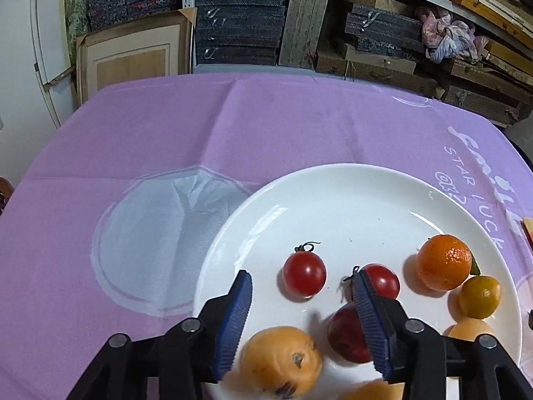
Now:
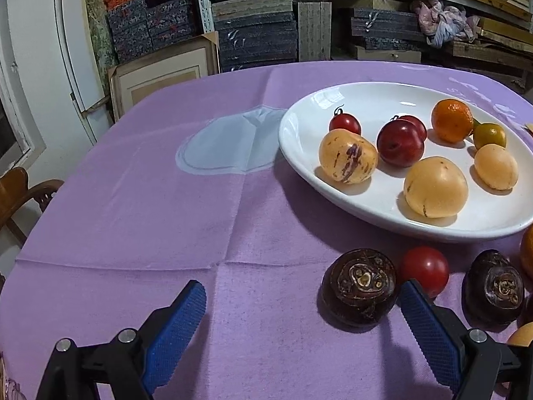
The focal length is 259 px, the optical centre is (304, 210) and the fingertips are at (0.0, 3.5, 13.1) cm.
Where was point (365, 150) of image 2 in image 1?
[301, 377]
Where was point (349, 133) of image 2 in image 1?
[287, 345]
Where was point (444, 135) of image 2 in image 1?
[426, 283]
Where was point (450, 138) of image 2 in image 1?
[432, 287]
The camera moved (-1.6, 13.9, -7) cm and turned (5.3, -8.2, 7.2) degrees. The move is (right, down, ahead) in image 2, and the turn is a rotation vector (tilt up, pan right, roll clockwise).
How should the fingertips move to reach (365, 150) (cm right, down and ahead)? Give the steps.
Match in image 1: (301, 377)
Lens distortion: too large to triangulate
Depth by eye ≈ 17.1 cm
Right of the camera ≈ 4.2 cm
Down from the camera ≈ -4.1 cm
From the fingertips = (right, down, depth) − fingertips = (4.2, -4.1, 17.1) − (0.0, 3.5, 13.1) = (4.2, -7.6, 4.0) cm
Would closing now pinch that exact spot? no
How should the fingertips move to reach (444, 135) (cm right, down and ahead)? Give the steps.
Match in image 1: (426, 283)
Lens distortion: too large to triangulate
Depth by eye ≈ 23.3 cm
Right of the camera ≈ 14.6 cm
Down from the camera ≈ -7.8 cm
From the fingertips = (right, down, depth) − fingertips = (14.6, -7.8, 23.3) − (0.0, 3.5, 13.1) = (14.6, -11.3, 10.2) cm
Would closing now pinch that exact spot? no
